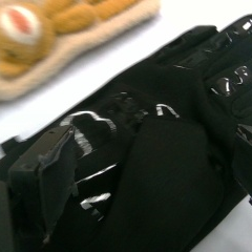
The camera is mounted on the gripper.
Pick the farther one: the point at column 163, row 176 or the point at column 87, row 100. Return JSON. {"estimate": "point at column 87, row 100"}
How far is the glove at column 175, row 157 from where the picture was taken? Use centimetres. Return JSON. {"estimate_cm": 9.7}
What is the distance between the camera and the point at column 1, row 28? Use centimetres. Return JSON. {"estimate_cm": 13.0}
